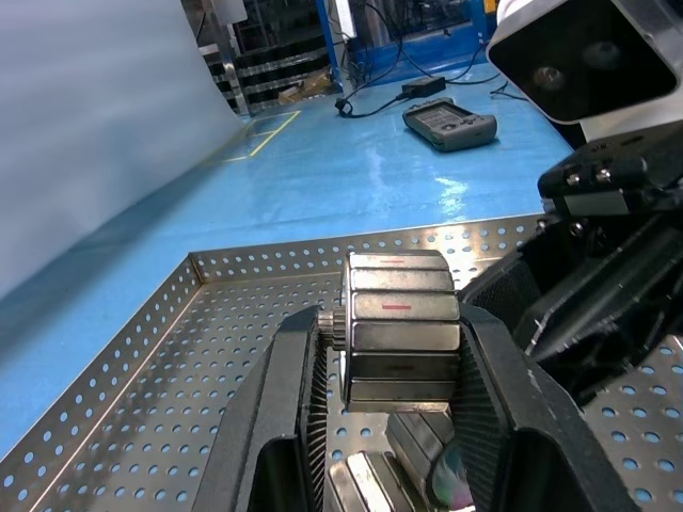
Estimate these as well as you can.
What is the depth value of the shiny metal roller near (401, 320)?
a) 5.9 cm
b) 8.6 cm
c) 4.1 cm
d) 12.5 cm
b
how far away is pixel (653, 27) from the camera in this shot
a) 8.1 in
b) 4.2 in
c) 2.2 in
b
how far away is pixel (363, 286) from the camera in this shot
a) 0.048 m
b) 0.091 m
b
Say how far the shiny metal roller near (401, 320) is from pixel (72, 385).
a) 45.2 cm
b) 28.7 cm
b
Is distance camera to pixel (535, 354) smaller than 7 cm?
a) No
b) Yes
a
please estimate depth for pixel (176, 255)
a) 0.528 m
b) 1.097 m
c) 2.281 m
a
